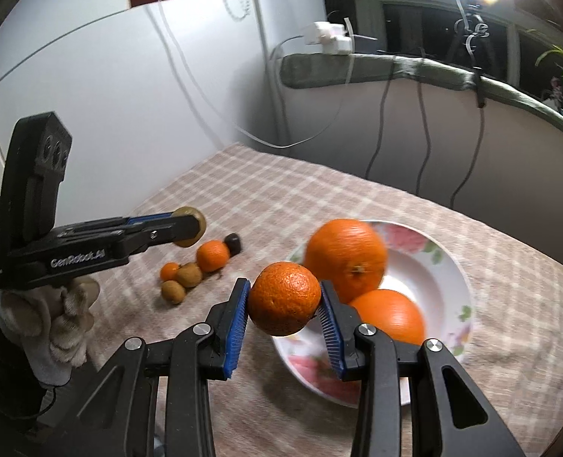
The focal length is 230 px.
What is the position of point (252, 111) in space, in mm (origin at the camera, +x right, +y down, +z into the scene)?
(-73, -298, 529)

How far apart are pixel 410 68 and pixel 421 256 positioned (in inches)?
12.83

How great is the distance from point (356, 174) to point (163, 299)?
0.465 metres

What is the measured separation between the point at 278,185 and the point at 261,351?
0.255 meters

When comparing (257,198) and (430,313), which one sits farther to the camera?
(257,198)

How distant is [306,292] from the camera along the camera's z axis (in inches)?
3.95

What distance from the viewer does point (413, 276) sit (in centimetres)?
19.4

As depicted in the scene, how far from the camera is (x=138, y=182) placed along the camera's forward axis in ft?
1.272

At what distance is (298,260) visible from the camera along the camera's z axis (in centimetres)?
21.2

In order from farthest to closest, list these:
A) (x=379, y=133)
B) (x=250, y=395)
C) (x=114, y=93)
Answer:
(x=379, y=133), (x=114, y=93), (x=250, y=395)

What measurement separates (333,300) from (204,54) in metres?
0.515

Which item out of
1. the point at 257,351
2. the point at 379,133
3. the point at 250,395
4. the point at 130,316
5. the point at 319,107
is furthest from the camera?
the point at 319,107

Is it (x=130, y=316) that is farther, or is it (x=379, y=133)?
(x=379, y=133)

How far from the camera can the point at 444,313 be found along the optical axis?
152 millimetres

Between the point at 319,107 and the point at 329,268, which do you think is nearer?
the point at 329,268

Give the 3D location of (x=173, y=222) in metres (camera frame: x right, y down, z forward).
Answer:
(-0.077, -0.004, 0.151)

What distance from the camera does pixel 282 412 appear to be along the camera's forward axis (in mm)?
134

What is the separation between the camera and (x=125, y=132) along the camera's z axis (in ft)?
1.074

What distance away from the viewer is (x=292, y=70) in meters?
0.448

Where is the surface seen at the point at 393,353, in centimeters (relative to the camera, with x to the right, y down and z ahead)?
(3.7, 4.2, 6.2)

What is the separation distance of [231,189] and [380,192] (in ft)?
0.780

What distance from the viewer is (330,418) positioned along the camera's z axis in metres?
0.125
